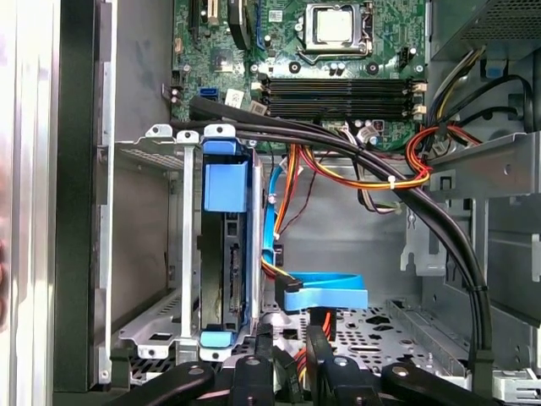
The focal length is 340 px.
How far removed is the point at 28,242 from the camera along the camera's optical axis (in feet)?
1.16

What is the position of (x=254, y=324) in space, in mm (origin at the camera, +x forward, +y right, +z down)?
(202, -10, 71)

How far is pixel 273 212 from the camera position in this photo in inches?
10.50

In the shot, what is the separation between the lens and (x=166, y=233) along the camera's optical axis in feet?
1.08

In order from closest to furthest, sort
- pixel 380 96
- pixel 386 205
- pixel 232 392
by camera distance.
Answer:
1. pixel 232 392
2. pixel 386 205
3. pixel 380 96

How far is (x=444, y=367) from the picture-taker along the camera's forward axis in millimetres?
199

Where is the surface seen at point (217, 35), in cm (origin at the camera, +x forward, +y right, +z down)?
(32.6, -5.2, -16.9)

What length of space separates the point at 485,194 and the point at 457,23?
15.6cm

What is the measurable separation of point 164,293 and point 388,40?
324 millimetres

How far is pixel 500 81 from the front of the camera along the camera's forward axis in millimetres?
286

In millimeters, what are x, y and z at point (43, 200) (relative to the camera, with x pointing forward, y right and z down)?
(354, -243, -8)

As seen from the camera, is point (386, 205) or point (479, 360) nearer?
point (479, 360)

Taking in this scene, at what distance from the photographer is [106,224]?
17.7 cm

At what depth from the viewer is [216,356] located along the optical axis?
0.18 meters

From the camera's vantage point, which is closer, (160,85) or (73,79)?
(73,79)

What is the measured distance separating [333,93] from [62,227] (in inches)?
9.89

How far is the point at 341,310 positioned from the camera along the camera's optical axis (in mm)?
311

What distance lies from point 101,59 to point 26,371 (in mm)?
346

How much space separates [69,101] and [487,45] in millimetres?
335

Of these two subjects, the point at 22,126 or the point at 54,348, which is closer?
the point at 54,348

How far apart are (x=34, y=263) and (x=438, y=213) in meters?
0.39

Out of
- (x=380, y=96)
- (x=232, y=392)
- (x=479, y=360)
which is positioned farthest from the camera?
(x=380, y=96)

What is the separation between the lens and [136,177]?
10.34 inches
